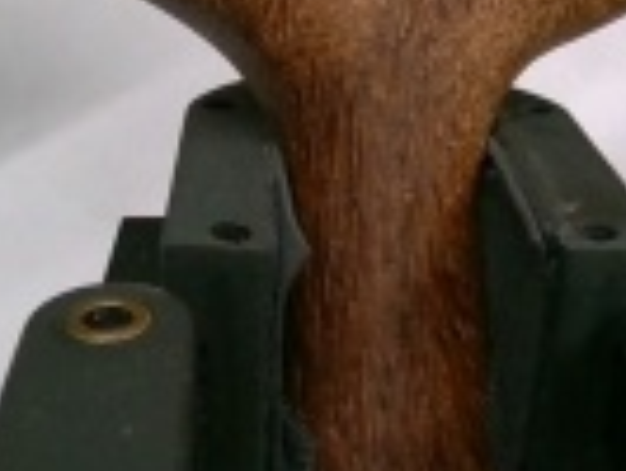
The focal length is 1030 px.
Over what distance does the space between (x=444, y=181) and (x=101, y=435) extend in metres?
0.045

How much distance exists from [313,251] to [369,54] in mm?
19

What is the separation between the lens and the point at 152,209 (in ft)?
0.878

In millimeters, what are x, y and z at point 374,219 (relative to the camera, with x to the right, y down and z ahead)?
(6, -2, 95)

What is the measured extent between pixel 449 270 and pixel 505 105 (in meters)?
0.019

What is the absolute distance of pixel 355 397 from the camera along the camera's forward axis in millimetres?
93

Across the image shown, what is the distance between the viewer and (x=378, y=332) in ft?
0.308

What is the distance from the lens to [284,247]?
0.292 feet

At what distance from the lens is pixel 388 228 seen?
0.095 meters

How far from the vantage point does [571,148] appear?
0.097 meters

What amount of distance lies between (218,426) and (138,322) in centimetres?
1.4

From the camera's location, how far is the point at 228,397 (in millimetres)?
84

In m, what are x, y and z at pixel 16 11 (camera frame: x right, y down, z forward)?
(-0.088, -0.066, 0.298)

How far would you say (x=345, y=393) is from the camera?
0.093 m

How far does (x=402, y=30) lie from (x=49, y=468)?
54 millimetres

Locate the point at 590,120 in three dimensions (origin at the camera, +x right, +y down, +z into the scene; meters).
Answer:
(0.093, -0.039, 0.342)

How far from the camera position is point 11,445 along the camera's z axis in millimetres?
62
